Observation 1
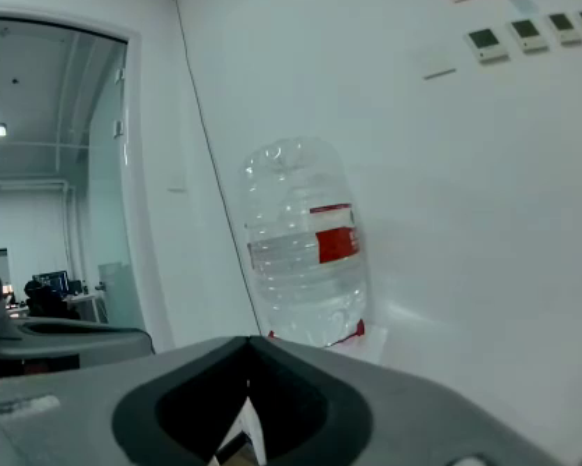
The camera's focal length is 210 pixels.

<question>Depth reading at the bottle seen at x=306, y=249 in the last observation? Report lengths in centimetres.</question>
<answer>38.9</answer>
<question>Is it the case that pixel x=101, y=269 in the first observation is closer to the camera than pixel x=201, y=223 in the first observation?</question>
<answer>No</answer>
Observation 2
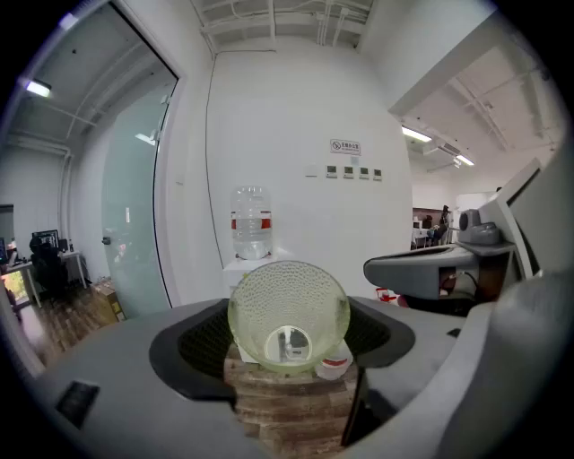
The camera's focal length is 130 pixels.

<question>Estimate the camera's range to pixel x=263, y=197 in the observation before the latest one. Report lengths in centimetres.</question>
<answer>42.7</answer>
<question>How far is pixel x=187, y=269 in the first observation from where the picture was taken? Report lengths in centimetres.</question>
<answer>85.0</answer>
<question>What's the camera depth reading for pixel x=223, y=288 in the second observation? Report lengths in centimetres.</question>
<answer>101.9</answer>
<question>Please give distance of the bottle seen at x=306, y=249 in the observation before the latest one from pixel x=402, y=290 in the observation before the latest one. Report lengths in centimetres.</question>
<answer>32.6</answer>
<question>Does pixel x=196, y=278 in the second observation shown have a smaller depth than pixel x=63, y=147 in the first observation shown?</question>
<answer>Yes</answer>
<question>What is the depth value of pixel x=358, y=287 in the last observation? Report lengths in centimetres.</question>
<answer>108.4</answer>
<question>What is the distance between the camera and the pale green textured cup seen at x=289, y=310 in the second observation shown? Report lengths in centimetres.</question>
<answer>10.3</answer>
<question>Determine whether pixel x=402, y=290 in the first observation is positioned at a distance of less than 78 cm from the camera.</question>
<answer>Yes</answer>
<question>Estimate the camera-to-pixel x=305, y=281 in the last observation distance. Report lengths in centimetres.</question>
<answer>10.6</answer>
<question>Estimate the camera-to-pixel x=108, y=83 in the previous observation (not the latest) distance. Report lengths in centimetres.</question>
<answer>84.8</answer>
